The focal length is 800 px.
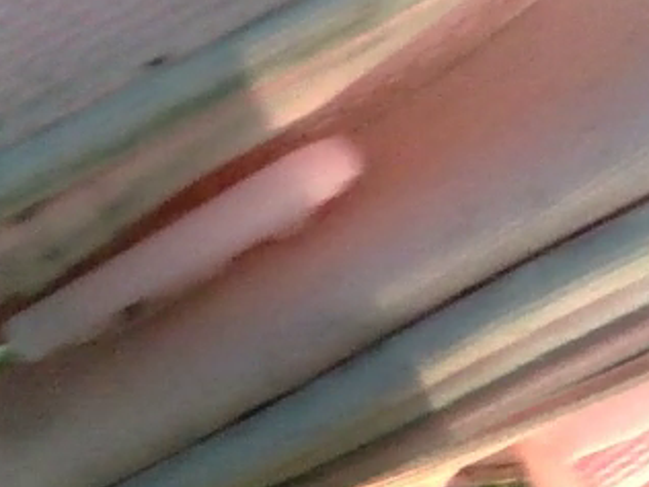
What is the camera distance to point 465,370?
0.268 feet

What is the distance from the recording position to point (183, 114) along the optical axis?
0.230ft

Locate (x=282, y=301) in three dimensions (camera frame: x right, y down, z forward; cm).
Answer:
(-0.4, 0.5, 7.6)

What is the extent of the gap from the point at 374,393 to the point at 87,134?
3.7 cm

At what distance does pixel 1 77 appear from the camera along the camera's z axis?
65 millimetres

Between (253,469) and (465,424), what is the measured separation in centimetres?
2.4

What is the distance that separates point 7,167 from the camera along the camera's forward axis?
62mm

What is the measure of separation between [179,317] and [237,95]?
0.84 inches

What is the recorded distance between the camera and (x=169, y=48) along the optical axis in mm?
69

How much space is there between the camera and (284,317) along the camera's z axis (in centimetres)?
7.5

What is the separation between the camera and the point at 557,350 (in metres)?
0.083

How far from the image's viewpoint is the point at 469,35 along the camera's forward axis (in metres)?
0.082

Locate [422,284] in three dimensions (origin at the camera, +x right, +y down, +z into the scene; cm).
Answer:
(0.9, 0.4, 8.0)

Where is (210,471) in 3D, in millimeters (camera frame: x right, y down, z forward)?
(-11, 21, 74)

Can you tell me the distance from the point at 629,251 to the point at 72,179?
5.3 cm

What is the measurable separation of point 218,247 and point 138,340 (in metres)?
0.012

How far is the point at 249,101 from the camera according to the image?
0.073 meters

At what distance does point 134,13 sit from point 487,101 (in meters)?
0.036
